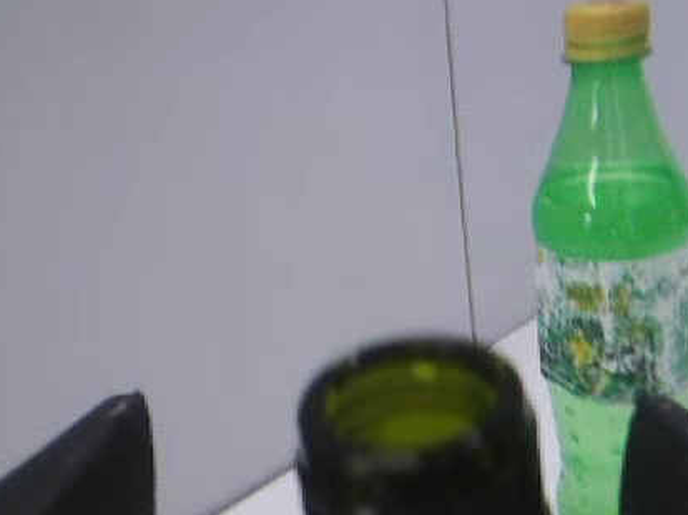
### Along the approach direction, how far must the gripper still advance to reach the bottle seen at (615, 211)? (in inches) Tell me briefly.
Around 7.3 inches forward.

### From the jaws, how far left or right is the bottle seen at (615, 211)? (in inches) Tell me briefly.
Something like 3.4 inches to the right.

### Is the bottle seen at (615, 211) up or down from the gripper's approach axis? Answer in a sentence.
Move the gripper down.

